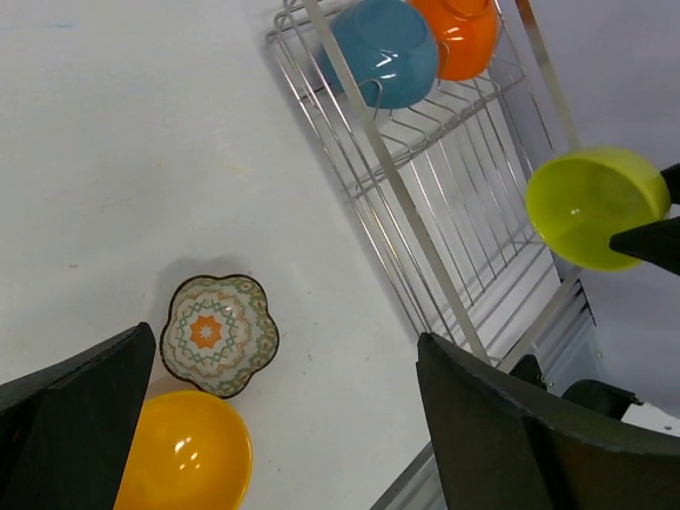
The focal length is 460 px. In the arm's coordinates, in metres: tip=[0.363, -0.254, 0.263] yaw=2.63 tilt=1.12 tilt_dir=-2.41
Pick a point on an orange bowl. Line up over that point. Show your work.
Orange bowl: pixel (462, 24)
Spot straight below the gripper: (117, 341)
Gap right in the picture ≈ 0.280 m
Gap up in the picture ≈ 0.318 m
Picture right, in the arm's axes = (cos(yaw), sin(yaw)) = (cos(2.63), sin(2.63)) = (-0.872, 0.490)
Picture up, in the arm's axes = (-sin(yaw), cos(yaw)) = (-0.490, -0.872)
Move = gap right × picture right + gap up × picture up = 0.280 × (-0.872, 0.490) + 0.318 × (-0.490, -0.872) = (-0.400, -0.140) m
New position = tip + move = (0.363, -0.254) + (-0.400, -0.140) = (-0.037, -0.394) m
Distance to move = √((-0.400)² + (-0.140)²) = 0.424 m
Lined up before moving (within 0.02 m)? 0.424 ≥ 0.02, so no
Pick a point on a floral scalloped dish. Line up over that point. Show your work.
Floral scalloped dish: pixel (219, 337)
Spot straight below the gripper: (117, 341)
Gap right in the picture ≈ 0.081 m
Gap up in the picture ≈ 0.004 m
Picture right, in the arm's axes = (cos(yaw), sin(yaw)) = (cos(2.63), sin(2.63)) = (-0.872, 0.490)
Picture up, in the arm's axes = (-sin(yaw), cos(yaw)) = (-0.490, -0.872)
Move = gap right × picture right + gap up × picture up = 0.081 × (-0.872, 0.490) + 0.004 × (-0.490, -0.872) = (-0.073, 0.036) m
New position = tip + move = (0.363, -0.254) + (-0.073, 0.036) = (0.290, -0.218) m
Distance to move = √((-0.073)² + 0.036²) = 0.081 m
Lined up before moving (within 0.02 m)? 0.081 ≥ 0.02, so no
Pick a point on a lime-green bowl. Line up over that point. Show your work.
Lime-green bowl: pixel (598, 193)
Spot straight below the gripper: (117, 341)
Gap right in the picture ≈ 0.336 m
Gap up in the picture ≈ 0.130 m
Picture right, in the arm's axes = (cos(yaw), sin(yaw)) = (cos(2.63), sin(2.63)) = (-0.872, 0.490)
Picture up, in the arm's axes = (-sin(yaw), cos(yaw)) = (-0.490, -0.872)
Move = gap right × picture right + gap up × picture up = 0.336 × (-0.872, 0.490) + 0.130 × (-0.490, -0.872) = (-0.357, 0.051) m
New position = tip + move = (0.363, -0.254) + (-0.357, 0.051) = (0.006, -0.203) m
Distance to move = √((-0.357)² + 0.051²) = 0.361 m
Lined up before moving (within 0.02 m)? 0.361 ≥ 0.02, so no
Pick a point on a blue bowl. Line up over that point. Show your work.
Blue bowl: pixel (386, 41)
Spot straight below the gripper: (117, 341)
Gap right in the picture ≈ 0.182 m
Gap up in the picture ≈ 0.262 m
Picture right, in the arm's axes = (cos(yaw), sin(yaw)) = (cos(2.63), sin(2.63)) = (-0.872, 0.490)
Picture up, in the arm's axes = (-sin(yaw), cos(yaw)) = (-0.490, -0.872)
Move = gap right × picture right + gap up × picture up = 0.182 × (-0.872, 0.490) + 0.262 × (-0.490, -0.872) = (-0.287, -0.139) m
New position = tip + move = (0.363, -0.254) + (-0.287, -0.139) = (0.076, -0.393) m
Distance to move = √((-0.287)² + (-0.139)²) = 0.319 m
Lined up before moving (within 0.02 m)? 0.319 ≥ 0.02, so no
